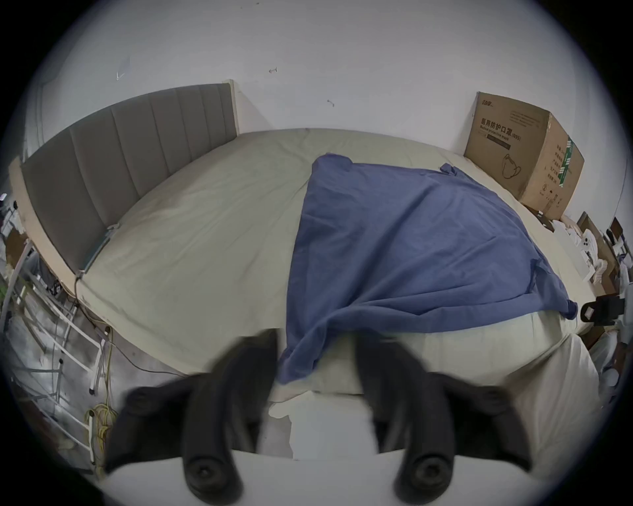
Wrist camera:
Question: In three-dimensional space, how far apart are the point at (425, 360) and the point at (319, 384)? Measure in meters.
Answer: About 0.103 m

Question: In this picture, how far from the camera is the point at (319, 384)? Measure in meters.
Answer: About 0.135 m

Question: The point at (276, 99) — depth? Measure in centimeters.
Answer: About 83.7 cm

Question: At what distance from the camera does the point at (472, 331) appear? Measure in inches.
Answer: About 6.1 in

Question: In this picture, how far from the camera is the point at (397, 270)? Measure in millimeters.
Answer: About 214 mm

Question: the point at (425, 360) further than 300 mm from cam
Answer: No

